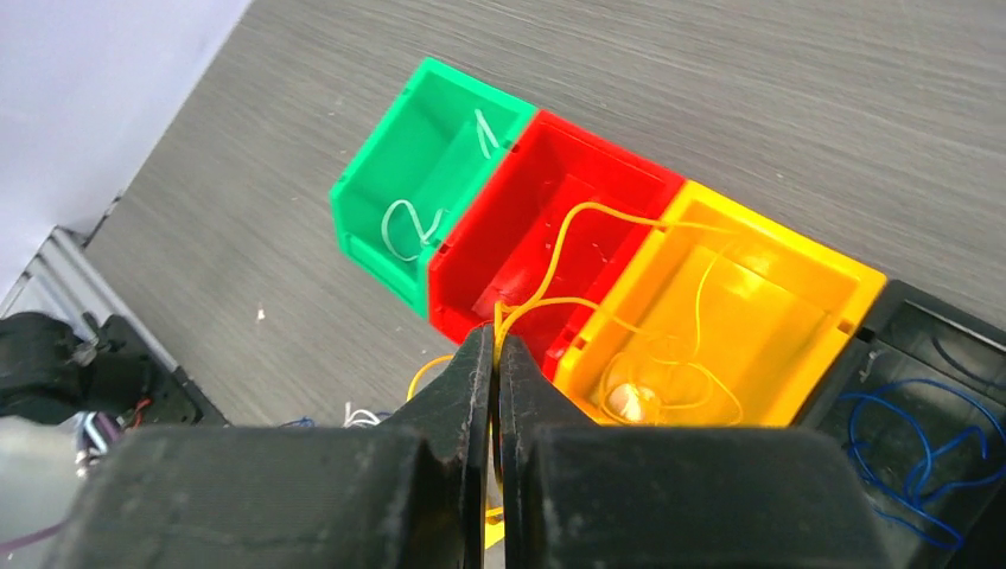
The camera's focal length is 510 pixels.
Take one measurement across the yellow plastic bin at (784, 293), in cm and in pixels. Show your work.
Real span: about 11.9 cm
Edge pixels: (626, 268), (808, 395)
Apparent span = sqrt((808 - 626)^2 + (395 - 268)^2) = 222 px
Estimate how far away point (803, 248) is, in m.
0.29
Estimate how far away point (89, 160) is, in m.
0.68
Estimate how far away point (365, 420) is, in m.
0.45
